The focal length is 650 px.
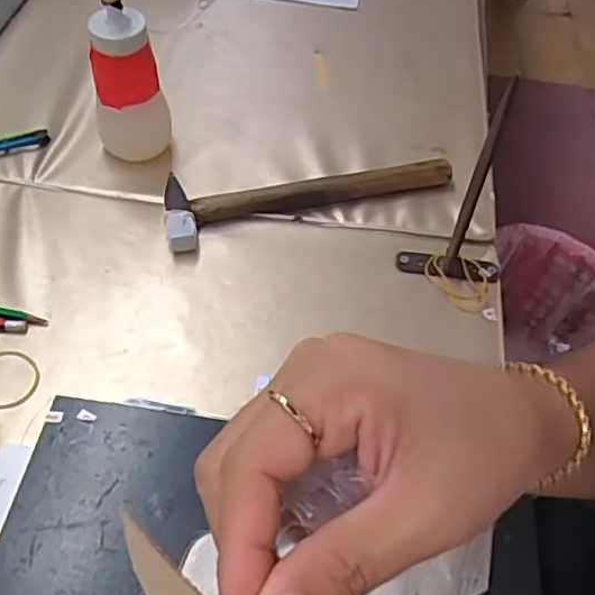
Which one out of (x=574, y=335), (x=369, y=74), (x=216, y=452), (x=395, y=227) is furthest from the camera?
(x=574, y=335)

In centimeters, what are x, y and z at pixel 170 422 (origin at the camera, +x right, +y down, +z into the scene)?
(-8.1, 7.9, 41.3)

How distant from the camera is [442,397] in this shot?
0.19m

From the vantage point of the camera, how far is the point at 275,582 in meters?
0.17

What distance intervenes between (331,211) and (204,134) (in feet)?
0.49

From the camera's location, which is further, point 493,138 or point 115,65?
point 115,65

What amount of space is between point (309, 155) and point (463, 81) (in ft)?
0.78

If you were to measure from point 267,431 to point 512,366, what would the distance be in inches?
4.37

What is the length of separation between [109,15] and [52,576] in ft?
1.29

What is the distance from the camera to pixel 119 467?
0.39 m

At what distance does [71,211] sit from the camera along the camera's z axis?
54.2cm

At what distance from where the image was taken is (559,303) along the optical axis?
43.75 inches

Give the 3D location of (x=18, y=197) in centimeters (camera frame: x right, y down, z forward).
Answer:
(-24.0, -8.6, 54.7)

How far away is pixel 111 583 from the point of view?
1.170 ft

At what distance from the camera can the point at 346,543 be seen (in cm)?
17.2

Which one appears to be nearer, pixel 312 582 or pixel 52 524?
pixel 312 582

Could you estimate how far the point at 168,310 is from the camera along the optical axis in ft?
1.60

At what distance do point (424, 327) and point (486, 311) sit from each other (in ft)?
0.16

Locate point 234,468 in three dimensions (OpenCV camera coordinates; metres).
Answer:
(-0.017, 0.045, 0.172)

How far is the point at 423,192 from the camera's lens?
1.878ft

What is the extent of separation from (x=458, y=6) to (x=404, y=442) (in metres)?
0.75

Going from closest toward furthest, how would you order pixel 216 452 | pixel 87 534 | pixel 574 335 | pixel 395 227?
pixel 216 452, pixel 87 534, pixel 395 227, pixel 574 335

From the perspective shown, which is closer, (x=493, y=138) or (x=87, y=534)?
(x=87, y=534)
